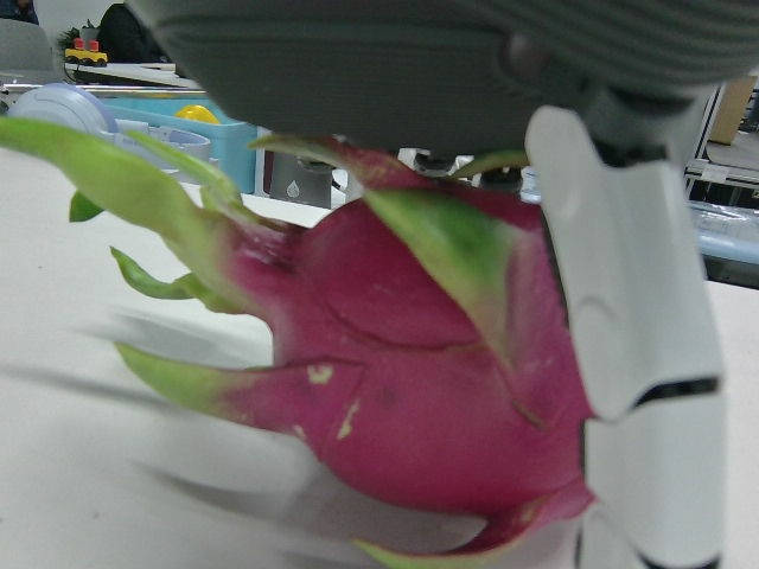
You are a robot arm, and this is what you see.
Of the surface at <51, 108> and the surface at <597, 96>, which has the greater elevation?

surface at <597, 96>

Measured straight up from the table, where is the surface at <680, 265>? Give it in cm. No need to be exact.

11

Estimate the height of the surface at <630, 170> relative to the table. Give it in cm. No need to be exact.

12

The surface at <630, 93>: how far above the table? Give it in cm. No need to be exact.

13

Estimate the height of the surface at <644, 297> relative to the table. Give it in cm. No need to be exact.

11

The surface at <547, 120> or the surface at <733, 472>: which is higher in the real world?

surface at <547, 120>

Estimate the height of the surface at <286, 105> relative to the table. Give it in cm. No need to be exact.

12

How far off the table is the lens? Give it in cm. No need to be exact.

13

